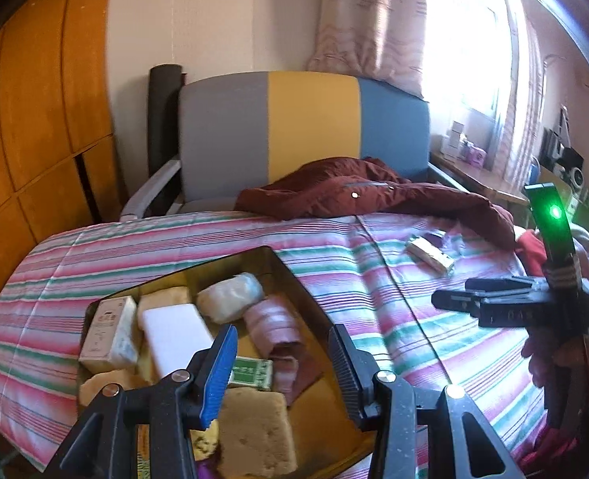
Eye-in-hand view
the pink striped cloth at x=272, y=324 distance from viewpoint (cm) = 23.3
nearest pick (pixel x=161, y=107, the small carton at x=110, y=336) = small carton at x=110, y=336
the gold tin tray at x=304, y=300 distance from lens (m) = 0.265
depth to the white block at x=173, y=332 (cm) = 18.5
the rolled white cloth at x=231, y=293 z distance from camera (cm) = 26.5
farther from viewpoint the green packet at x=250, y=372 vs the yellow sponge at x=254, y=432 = green packet
